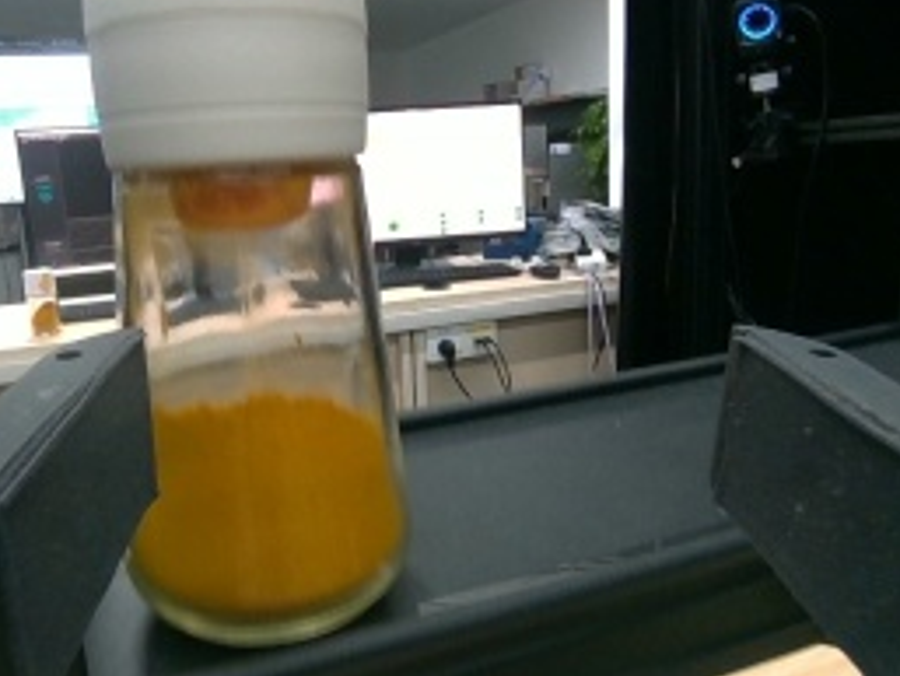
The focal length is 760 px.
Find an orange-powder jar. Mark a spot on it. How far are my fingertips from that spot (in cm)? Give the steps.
Where the fingertips would meet: at (439, 368), depth ≈ 11.4 cm
Orange-powder jar: at (253, 306), depth ≈ 13.5 cm
Forward = object depth - fingertip depth = 13.5 - 11.4 = 2.1 cm
Right of the fingertips ≈ -3.1 cm
Down from the fingertips ≈ -0.9 cm
Total distance = √(forward² + right² + down²) = √(2.1² + (-3.1)² + (-0.9)²) = 3.9 cm
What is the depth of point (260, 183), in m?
0.134
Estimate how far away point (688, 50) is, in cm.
113.7
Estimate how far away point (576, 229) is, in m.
1.808
